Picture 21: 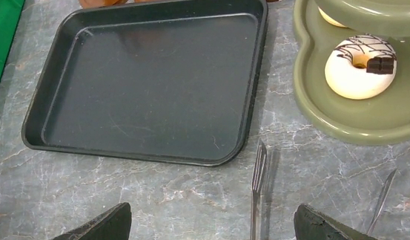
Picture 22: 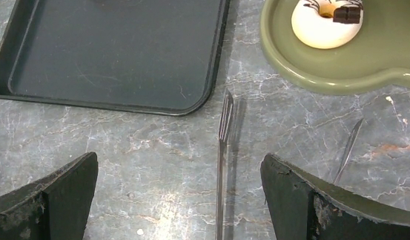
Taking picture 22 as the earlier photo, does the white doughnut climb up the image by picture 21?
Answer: no
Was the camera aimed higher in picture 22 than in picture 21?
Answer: no
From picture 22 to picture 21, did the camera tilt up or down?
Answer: up
